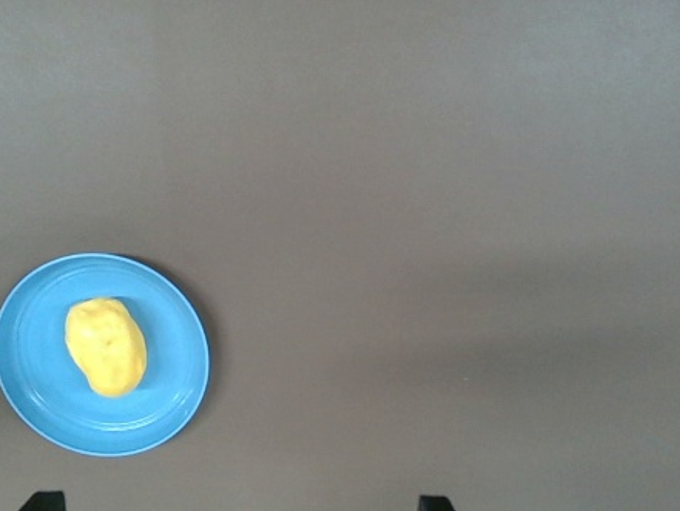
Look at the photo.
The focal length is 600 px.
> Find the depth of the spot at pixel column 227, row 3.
Approx. 50.3 cm.
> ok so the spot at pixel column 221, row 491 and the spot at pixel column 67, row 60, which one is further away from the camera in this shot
The spot at pixel column 221, row 491.
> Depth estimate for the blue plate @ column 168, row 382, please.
Approx. 54.7 cm.
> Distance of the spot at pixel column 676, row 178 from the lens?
Approx. 56.6 cm.
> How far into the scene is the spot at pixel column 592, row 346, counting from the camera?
Approx. 58.8 cm.
